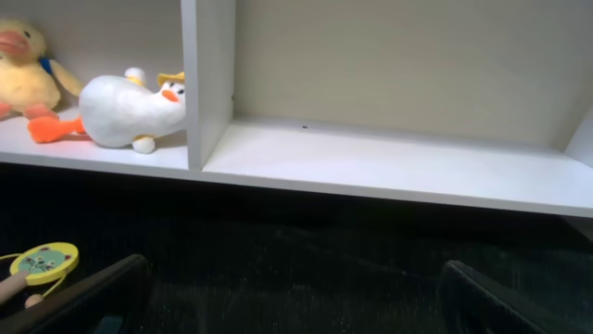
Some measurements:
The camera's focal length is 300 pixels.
Question: sideways move needed to align with the rattle? [meters] Use a full sentence.
Answer: Centering the tool tip on the rattle calls for a sideways translation of 0.234 meters to the left.

Question: Are my fingertips within 0.56 meters of the white duck?
Answer: yep

Question: What advance is still needed to bring the fingertips level with the rattle? [meters] Use a full sentence.
Answer: Measured along the approach axis, the fingertips are short of the rattle by 0.128 meters.

